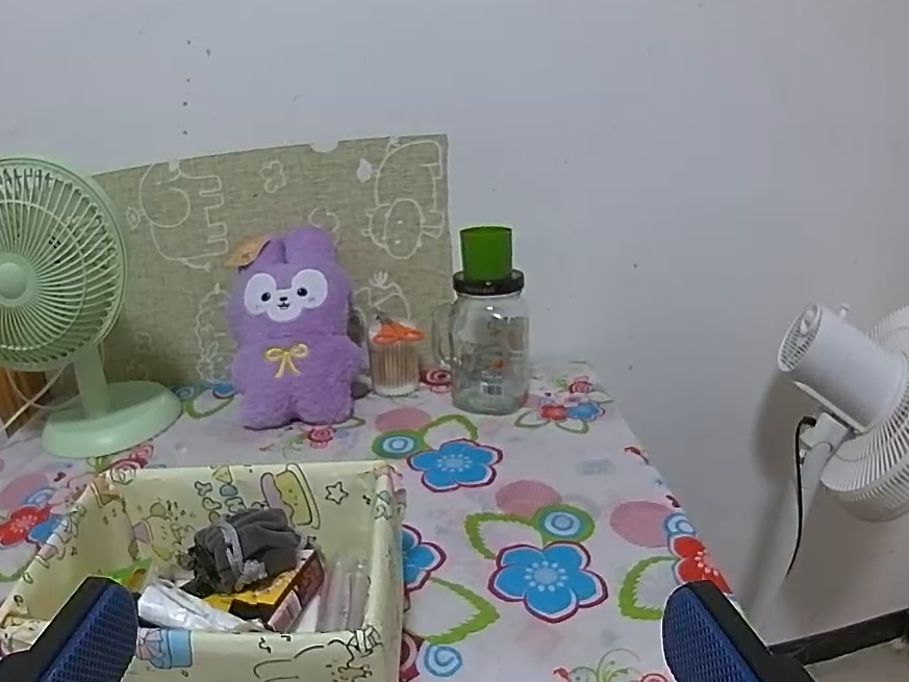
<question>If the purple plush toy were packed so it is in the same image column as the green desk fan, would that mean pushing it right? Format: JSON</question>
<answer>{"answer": "no"}</answer>
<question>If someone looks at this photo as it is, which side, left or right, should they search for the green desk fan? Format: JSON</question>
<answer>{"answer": "left"}</answer>
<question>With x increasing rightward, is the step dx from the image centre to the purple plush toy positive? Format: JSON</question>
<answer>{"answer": "no"}</answer>
